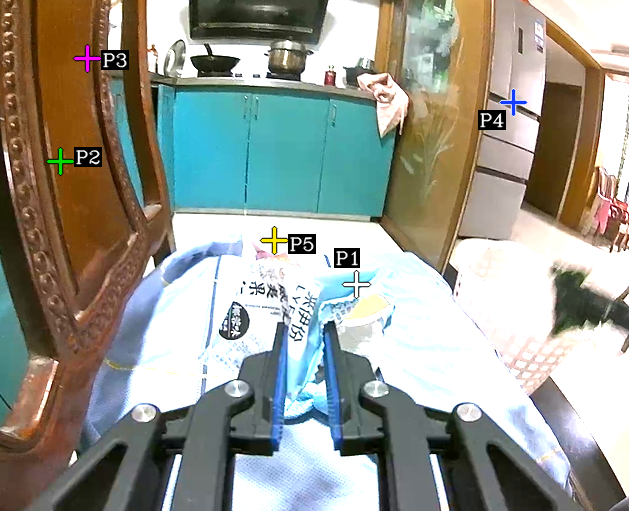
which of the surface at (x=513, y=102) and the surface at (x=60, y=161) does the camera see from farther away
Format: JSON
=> {"value": "surface at (x=513, y=102)"}
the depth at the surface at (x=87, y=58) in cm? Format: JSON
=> {"value_cm": 16.4}
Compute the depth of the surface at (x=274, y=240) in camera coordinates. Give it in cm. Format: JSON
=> {"value_cm": 39.4}
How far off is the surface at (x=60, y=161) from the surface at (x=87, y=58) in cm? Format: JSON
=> {"value_cm": 10.9}
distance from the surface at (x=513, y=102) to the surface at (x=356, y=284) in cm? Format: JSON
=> {"value_cm": 211.8}
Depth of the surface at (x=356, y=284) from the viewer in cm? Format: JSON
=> {"value_cm": 12.1}
